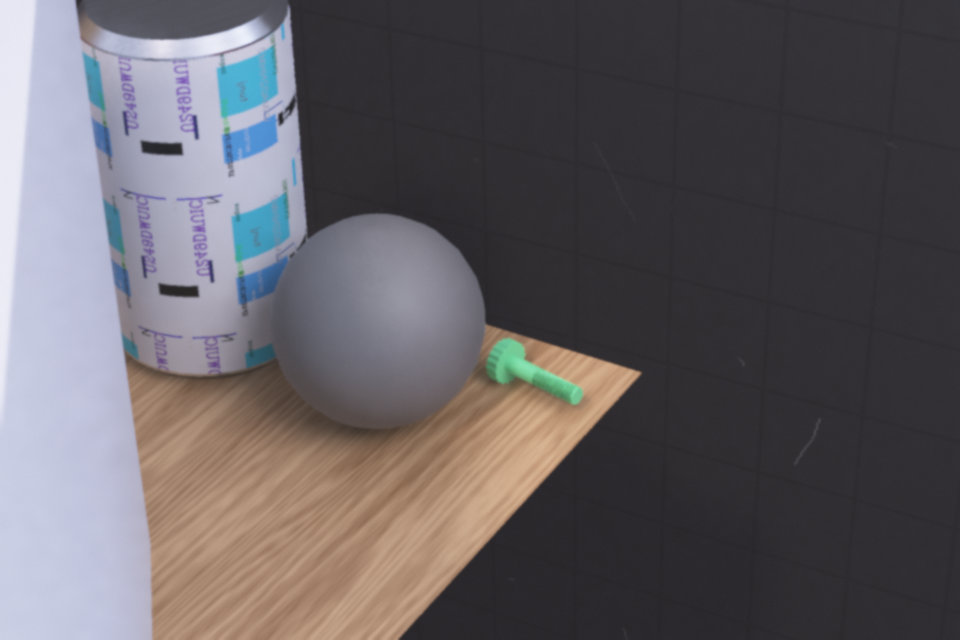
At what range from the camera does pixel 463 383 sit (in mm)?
650

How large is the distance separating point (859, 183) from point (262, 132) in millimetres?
247

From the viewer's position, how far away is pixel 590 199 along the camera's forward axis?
84.6cm

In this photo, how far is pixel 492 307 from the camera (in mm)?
899

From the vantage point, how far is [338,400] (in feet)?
2.08

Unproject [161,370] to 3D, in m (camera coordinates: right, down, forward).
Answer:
(-0.104, 0.016, 0.688)

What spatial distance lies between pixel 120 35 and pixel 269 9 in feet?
0.15

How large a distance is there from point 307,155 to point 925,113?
27.8 centimetres

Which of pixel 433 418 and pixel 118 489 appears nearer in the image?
pixel 118 489

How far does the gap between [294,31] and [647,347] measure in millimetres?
196

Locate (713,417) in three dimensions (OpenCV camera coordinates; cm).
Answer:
(9.6, 4.0, 87.2)

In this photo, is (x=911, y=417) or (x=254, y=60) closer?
(x=254, y=60)

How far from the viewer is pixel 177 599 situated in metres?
0.60

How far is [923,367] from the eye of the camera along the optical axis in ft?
2.66

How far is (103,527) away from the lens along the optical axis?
456 mm

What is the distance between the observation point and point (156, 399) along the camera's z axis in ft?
2.24

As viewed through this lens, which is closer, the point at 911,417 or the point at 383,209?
the point at 911,417
